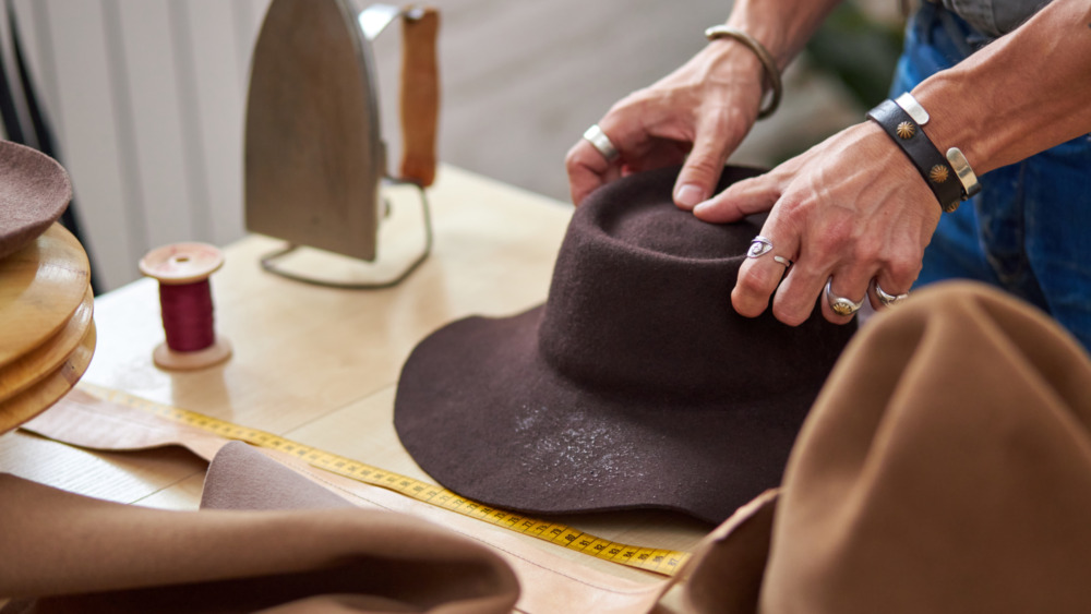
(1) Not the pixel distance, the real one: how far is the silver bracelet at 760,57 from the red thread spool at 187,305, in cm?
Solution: Best guess: 39.8 cm.
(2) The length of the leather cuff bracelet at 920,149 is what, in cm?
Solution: That's around 6.5 cm.
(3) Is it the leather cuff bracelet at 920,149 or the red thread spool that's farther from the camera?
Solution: The red thread spool.
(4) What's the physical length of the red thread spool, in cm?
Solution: Probably 7.9 cm.
